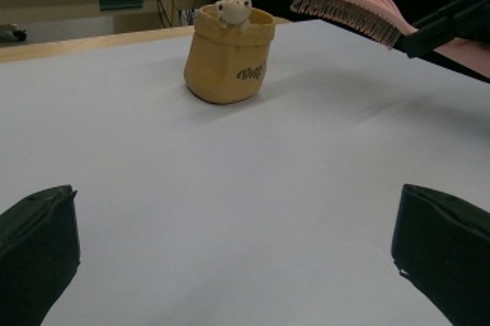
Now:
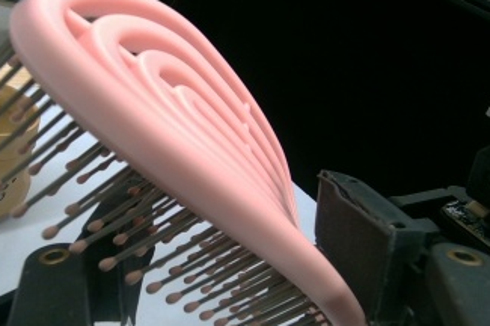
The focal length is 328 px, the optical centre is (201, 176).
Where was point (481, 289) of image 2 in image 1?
on the gripper
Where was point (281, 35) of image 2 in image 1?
out of view
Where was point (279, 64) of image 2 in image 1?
out of view
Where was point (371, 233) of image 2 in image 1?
on the gripper
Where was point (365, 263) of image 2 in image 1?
on the gripper
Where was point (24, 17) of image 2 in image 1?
out of view
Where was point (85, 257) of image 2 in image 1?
on the gripper
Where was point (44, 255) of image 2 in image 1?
on the gripper
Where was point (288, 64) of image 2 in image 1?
out of view
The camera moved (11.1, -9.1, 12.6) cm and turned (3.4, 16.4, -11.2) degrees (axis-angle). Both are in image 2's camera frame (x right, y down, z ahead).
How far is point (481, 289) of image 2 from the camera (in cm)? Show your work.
In image 1: it moves with the camera, so can't triangulate
Estimated depth ~ 5.8 cm
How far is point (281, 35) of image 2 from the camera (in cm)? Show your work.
In image 1: out of view, so can't triangulate
Estimated depth ~ 113.2 cm
